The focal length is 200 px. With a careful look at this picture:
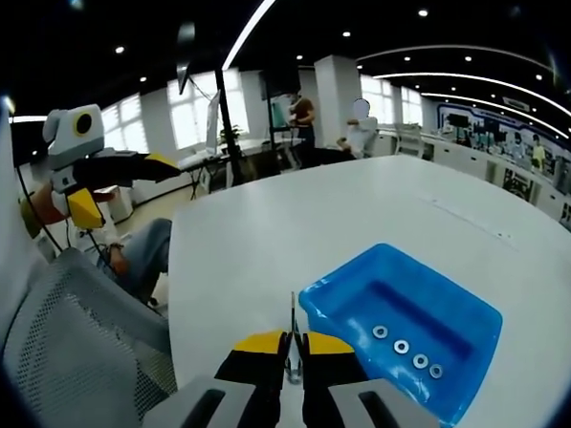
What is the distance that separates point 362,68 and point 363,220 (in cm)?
548.2

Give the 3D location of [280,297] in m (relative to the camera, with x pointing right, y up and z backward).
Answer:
(-0.006, -0.099, -0.225)

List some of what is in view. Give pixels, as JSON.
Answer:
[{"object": "tweezers", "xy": [292, 319]}]

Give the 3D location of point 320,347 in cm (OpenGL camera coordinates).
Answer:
(1.6, -6.1, -7.7)

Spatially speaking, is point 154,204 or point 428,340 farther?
point 154,204

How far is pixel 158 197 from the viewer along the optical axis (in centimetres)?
381.6

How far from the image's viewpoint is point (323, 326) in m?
0.140

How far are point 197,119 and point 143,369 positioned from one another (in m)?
4.444

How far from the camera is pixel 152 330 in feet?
0.557

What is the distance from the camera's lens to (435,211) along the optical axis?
36.6 cm

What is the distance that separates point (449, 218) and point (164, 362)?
55.0 cm

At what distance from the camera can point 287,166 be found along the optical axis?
238.7 cm

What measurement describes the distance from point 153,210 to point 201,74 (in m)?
2.954

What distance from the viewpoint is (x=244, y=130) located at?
4094 mm

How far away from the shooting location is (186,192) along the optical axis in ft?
12.205

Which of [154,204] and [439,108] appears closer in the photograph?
[154,204]

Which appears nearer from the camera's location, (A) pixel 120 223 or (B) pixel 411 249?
(B) pixel 411 249

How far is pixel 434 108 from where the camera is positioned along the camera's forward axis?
16.577 ft
